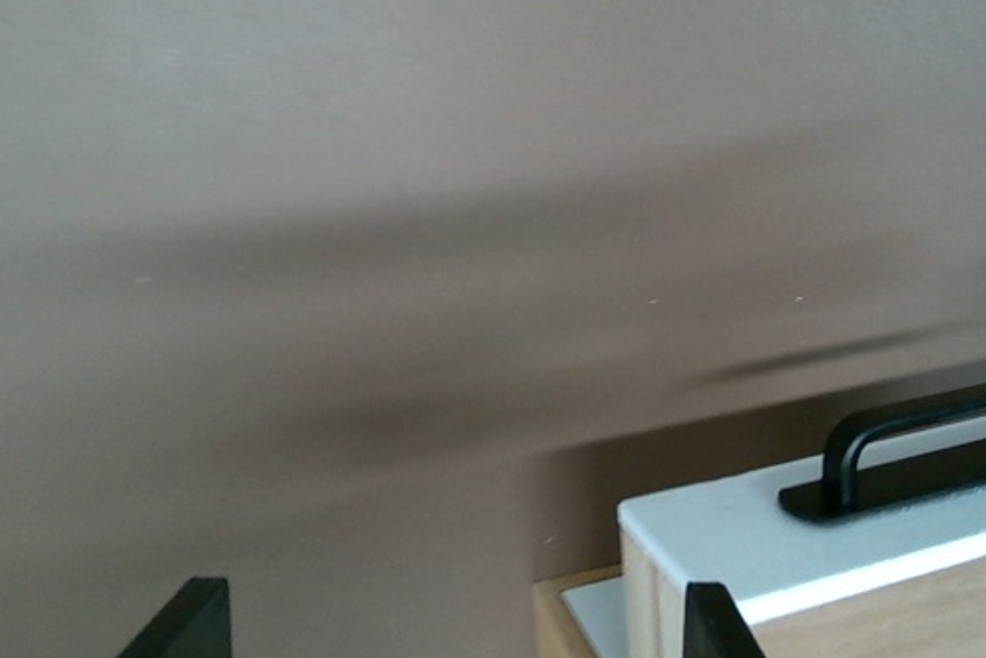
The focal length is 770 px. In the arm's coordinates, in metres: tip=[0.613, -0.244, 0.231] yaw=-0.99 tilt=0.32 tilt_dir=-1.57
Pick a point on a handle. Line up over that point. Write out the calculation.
Handle: pixel (871, 425)
Going straight down, the gripper lands at: (356, 311)
Gap right in the picture ≈ 0.180 m
Gap up in the picture ≈ -0.023 m
Picture right, in the arm's axes = (cos(yaw), sin(yaw)) = (cos(-0.99), sin(-0.99)) = (0.549, -0.836)
Picture up, in the arm's axes = (-sin(yaw), cos(yaw)) = (0.836, 0.549)
Move = gap right × picture right + gap up × picture up = 0.180 × (0.549, -0.836) + (-0.023) × (0.836, 0.549) = (0.080, -0.163) m
Target = tip + move = (0.613, -0.244) + (0.080, -0.163) = (0.693, -0.407) m
Distance to move = √(0.080² + (-0.163)²) = 0.182 m
Lined up before moving (within 0.02 m)? 0.182 ≥ 0.02, so no
